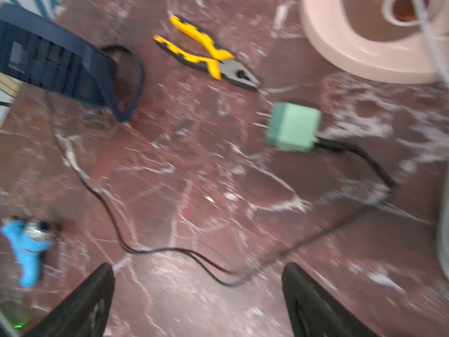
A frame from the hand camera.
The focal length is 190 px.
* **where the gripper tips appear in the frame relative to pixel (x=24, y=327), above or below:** above
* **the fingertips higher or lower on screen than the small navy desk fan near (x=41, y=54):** lower
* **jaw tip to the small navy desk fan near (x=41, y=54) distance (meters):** 0.260
